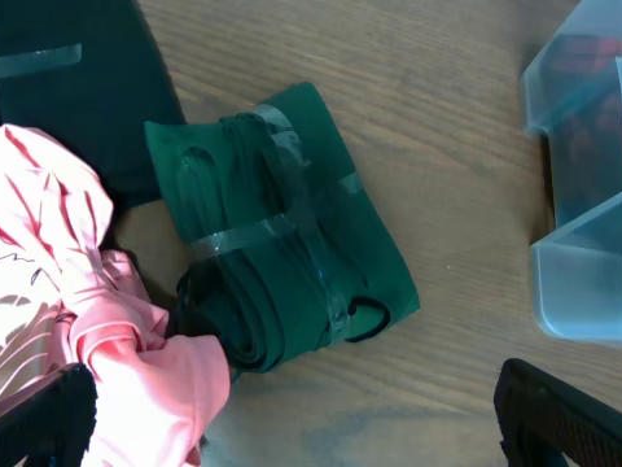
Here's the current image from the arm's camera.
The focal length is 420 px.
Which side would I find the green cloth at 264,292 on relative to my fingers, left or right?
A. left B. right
A.
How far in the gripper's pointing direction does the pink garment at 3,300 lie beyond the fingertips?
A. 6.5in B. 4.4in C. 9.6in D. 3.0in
B.
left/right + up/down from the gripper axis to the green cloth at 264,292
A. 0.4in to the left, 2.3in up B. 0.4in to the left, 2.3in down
B.
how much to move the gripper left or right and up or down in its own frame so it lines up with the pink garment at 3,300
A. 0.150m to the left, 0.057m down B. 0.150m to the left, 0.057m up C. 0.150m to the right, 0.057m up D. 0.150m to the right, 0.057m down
A.
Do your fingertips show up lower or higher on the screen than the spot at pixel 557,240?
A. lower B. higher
A.
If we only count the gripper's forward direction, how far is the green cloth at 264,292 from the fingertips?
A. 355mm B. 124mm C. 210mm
B.
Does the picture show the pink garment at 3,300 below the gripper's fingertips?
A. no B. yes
A.
